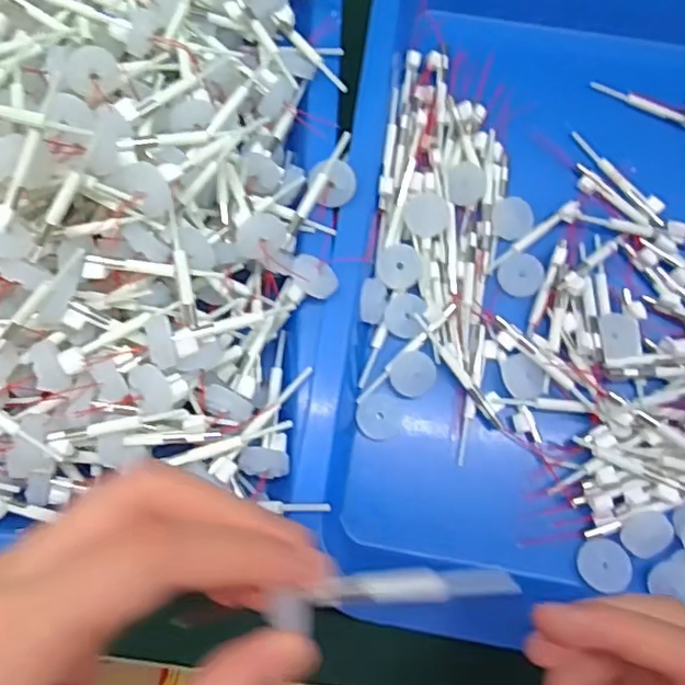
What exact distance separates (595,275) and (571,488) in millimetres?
103

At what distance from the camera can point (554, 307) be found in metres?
0.32

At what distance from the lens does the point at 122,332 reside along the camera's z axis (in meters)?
0.25

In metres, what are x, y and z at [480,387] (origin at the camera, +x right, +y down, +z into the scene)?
(0.063, 0.019, 0.308)

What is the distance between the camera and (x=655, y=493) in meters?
0.30

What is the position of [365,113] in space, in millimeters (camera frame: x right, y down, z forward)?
(11, -112, 305)

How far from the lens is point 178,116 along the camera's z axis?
0.26 m

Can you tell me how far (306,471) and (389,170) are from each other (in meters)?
0.15

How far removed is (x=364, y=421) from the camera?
302 millimetres

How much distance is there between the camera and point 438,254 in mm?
313

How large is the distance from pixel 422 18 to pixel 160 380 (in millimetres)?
241

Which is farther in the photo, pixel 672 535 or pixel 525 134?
pixel 525 134

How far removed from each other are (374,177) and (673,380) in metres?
0.17

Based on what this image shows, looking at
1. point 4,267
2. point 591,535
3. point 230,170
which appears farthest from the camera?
point 591,535

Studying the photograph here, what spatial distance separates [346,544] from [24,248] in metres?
0.18

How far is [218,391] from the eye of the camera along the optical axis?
0.858 feet

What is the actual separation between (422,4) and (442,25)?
16 mm

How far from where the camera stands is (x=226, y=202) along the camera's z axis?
0.27 metres

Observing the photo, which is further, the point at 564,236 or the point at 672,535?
the point at 564,236

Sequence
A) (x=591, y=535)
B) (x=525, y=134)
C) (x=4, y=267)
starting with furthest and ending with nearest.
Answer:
(x=525, y=134), (x=591, y=535), (x=4, y=267)

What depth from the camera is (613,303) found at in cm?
32.0

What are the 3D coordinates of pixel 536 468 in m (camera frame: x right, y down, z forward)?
(0.086, 0.055, 0.305)

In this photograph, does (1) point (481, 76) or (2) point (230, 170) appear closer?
(2) point (230, 170)
